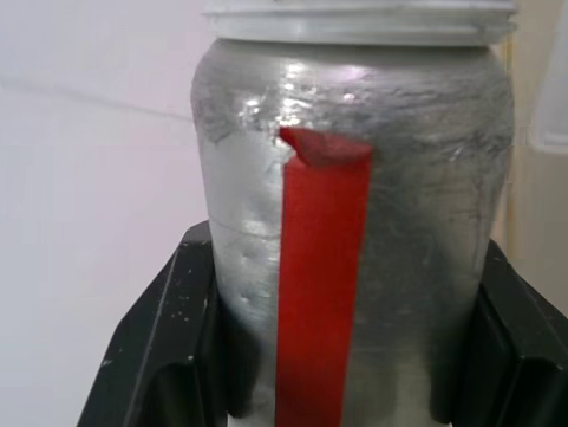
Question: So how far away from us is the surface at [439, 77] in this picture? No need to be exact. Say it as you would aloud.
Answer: Two inches

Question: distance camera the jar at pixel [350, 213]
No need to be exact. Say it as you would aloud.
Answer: Two inches

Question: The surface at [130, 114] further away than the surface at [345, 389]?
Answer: Yes

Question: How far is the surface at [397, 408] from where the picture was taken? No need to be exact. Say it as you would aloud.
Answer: Three inches

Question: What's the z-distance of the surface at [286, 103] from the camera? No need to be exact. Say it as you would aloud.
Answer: Two inches

